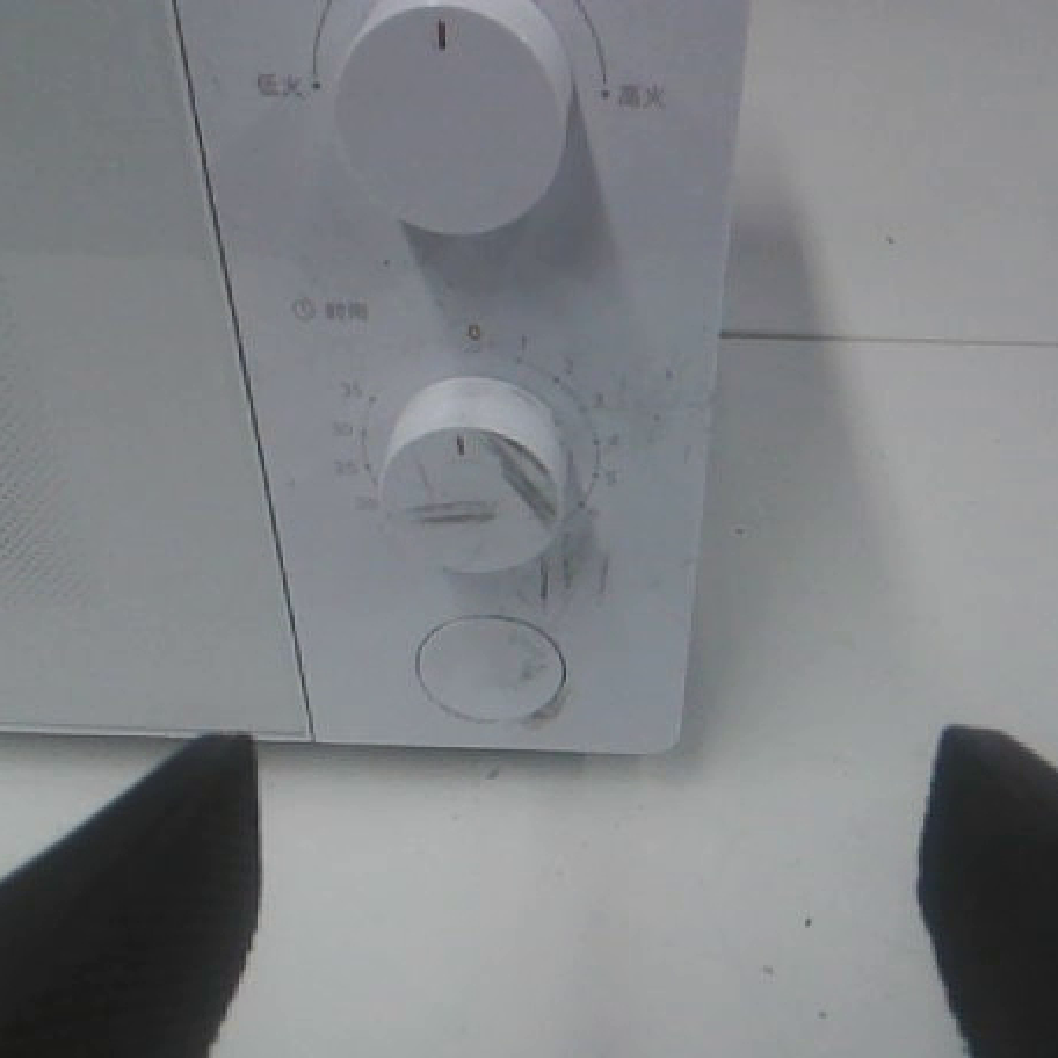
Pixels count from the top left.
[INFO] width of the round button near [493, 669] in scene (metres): 0.035
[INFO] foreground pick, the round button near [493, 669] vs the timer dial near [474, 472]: timer dial
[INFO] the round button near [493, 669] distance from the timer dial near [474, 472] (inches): 2.8
